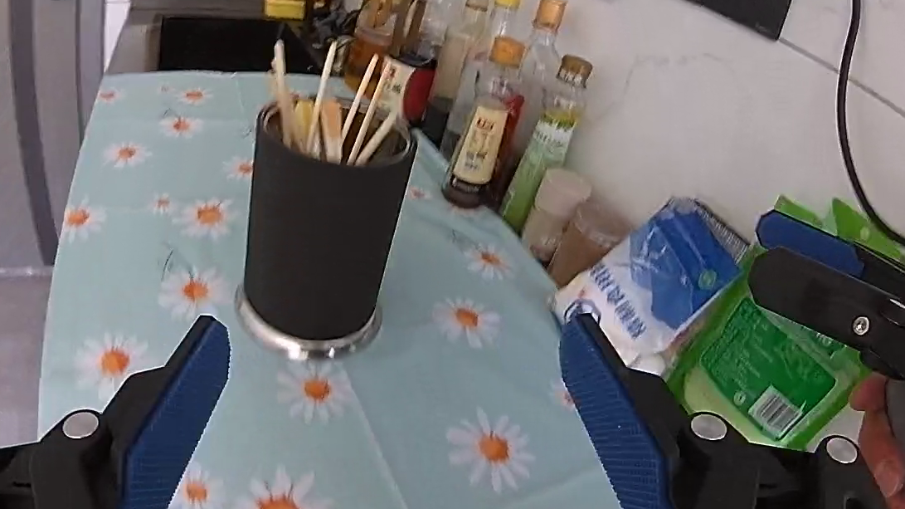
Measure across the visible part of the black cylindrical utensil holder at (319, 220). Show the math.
Real size ≈ 9.8 cm
Opposite edges: (249, 219), (391, 240)
Size in pixels = sqrt((391 - 249)^2 + (240 - 219)^2) = 144 px
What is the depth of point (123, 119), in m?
0.606
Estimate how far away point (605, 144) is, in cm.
52.5
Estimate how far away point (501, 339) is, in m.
0.427
